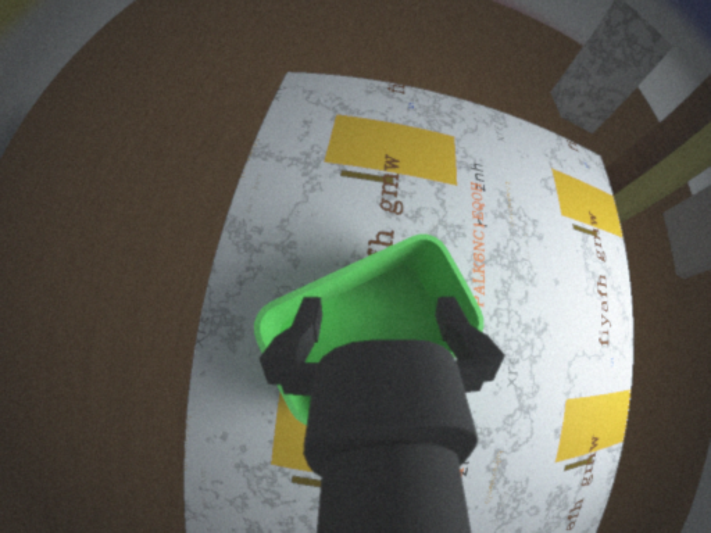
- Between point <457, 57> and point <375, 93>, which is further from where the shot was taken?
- Point <457, 57>.
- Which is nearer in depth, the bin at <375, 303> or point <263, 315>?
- Point <263, 315>.
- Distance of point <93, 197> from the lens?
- Around 121.3 centimetres.
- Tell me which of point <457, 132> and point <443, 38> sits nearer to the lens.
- Point <457, 132>.
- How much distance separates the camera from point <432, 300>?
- Around 29.0 centimetres.
